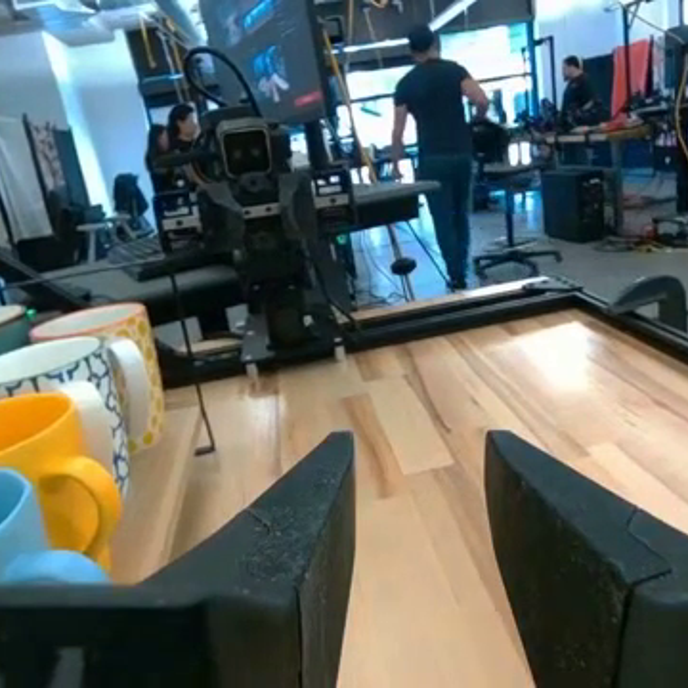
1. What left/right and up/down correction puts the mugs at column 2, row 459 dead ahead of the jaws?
In its own frame, the gripper should go toward the mugs at column 2, row 459 by 17.2 centimetres left and 8.4 centimetres down.
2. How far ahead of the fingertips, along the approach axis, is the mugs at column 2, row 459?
The along-axis distance from the fingertips to the mugs at column 2, row 459 works out to 14.0 centimetres.
